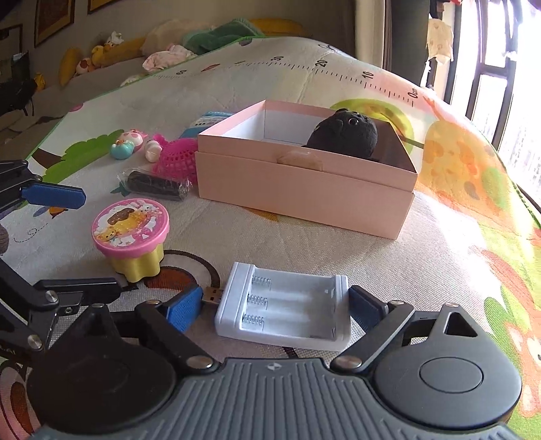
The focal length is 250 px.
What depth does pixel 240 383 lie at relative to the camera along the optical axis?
4.8 centimetres

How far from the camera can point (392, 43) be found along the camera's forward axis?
0.674 meters

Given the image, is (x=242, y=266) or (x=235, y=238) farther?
(x=235, y=238)

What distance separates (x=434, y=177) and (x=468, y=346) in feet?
1.250

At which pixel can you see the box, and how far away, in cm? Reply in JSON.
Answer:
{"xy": [304, 193], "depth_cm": 21.2}

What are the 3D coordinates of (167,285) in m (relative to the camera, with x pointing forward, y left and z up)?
(0.163, 0.075, -0.040)

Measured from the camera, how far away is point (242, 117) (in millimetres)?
292

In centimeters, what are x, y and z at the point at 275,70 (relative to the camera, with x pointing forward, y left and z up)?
(44.0, -0.3, 31.9)

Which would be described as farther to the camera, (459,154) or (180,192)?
(459,154)

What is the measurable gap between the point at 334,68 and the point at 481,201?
0.380 m

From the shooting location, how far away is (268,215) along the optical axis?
233 millimetres

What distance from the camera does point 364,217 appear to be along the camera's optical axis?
209mm

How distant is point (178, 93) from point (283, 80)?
22.8 cm

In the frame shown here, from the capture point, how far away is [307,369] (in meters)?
0.052

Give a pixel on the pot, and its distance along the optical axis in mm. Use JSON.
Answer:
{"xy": [130, 225], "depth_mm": 143}

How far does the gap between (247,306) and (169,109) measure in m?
0.469

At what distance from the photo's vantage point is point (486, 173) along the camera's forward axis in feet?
1.125

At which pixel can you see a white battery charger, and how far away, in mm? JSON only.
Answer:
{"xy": [284, 305], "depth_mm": 128}

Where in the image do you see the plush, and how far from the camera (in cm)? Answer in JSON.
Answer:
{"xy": [345, 132], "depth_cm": 24.6}

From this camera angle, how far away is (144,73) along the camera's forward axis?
0.752 m

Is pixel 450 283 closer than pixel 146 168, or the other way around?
pixel 450 283
